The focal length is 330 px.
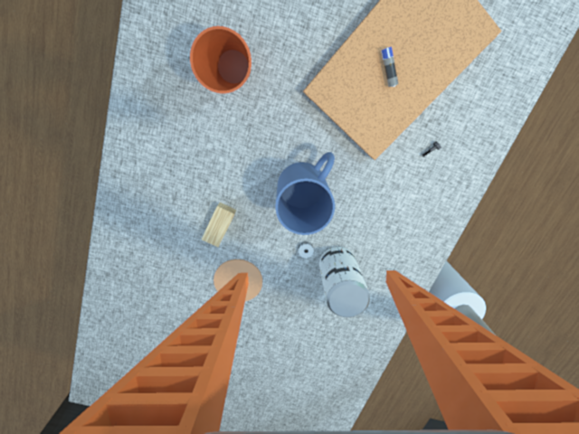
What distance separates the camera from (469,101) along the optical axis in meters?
0.508

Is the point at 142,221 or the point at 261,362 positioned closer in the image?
the point at 142,221

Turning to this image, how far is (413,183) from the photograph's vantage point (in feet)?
1.818

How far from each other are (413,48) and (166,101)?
0.370m

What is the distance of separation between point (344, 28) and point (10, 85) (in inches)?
47.81

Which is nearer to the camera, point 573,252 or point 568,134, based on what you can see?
point 568,134

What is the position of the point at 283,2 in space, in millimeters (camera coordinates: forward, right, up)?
(459, -8, 300)

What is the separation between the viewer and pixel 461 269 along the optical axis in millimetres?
1379

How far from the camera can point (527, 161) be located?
121.8cm

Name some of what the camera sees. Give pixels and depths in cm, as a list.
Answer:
- cup [221,60]: 48.0 cm
- battery [390,67]: 45.2 cm
- bolt [432,148]: 52.3 cm
- box [420,62]: 46.3 cm
- can [343,283]: 48.2 cm
- block [219,224]: 55.2 cm

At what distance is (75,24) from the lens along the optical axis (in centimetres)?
104.6

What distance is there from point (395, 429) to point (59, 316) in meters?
1.724

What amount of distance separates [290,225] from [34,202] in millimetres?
1252

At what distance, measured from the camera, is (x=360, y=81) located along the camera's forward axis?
47.1cm

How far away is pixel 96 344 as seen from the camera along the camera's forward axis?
667 millimetres

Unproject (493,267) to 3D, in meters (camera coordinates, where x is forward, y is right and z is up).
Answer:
(1.376, 0.855, -0.210)

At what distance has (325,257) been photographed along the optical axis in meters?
0.575

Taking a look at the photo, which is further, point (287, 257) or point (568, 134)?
point (568, 134)
